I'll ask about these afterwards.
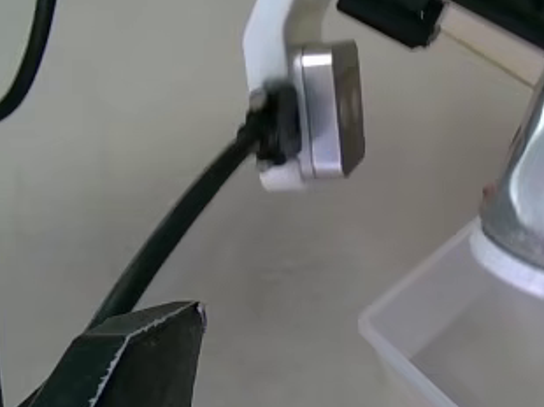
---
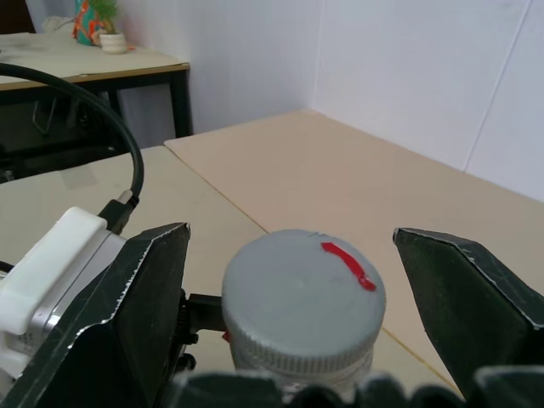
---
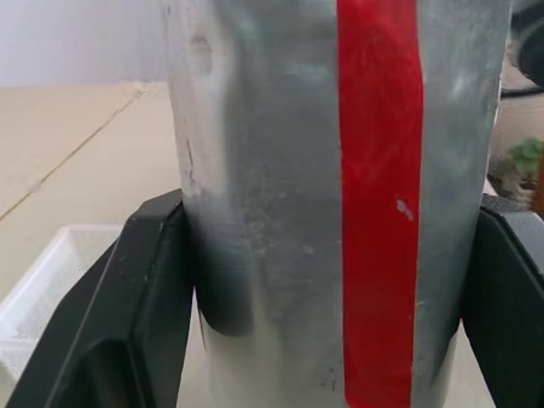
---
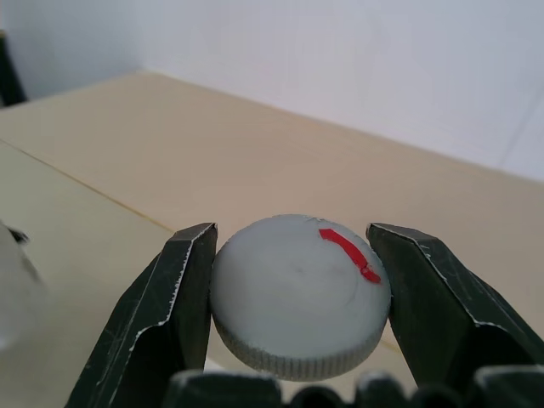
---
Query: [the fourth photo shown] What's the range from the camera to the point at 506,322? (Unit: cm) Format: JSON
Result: {"result_cm": 5.8}
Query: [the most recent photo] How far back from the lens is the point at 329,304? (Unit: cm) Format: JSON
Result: {"result_cm": 7.6}
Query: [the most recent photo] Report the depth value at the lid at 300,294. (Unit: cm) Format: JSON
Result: {"result_cm": 7.7}
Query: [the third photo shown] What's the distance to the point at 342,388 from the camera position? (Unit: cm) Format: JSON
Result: {"result_cm": 7.9}
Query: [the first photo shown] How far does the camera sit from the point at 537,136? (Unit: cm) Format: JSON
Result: {"result_cm": 19.3}
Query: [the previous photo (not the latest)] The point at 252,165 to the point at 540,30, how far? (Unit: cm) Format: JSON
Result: {"result_cm": 26.3}
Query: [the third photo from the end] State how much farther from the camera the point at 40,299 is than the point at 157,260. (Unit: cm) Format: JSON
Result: {"result_cm": 2.7}
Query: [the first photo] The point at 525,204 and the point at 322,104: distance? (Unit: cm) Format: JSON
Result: {"result_cm": 6.6}
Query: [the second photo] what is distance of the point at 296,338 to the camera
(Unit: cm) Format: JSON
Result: {"result_cm": 7.1}
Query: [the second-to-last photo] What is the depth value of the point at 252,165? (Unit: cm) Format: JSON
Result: {"result_cm": 6.4}
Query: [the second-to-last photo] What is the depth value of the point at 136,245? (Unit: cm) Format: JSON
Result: {"result_cm": 7.4}
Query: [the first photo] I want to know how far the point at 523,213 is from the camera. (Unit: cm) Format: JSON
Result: {"result_cm": 19.5}
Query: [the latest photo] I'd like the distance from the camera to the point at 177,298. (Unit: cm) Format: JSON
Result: {"result_cm": 6.1}
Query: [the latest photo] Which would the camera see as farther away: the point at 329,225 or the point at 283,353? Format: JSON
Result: {"result": "point at 329,225"}
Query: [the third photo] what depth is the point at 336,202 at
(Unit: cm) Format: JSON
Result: {"result_cm": 6.4}
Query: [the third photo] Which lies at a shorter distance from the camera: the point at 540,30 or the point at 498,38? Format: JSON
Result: {"result": "point at 498,38"}
